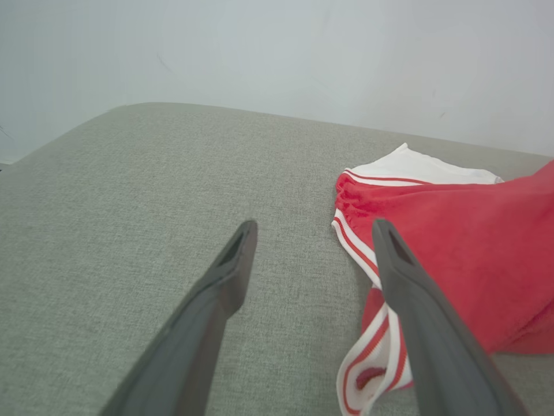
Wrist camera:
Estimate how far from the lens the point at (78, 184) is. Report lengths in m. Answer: around 0.274 metres
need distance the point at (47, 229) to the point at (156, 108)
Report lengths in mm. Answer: around 276 millimetres
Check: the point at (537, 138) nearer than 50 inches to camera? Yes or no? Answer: yes
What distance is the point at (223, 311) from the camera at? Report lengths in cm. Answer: around 8.0 centimetres
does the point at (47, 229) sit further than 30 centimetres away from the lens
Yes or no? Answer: no
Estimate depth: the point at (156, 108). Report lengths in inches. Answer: around 17.7 inches
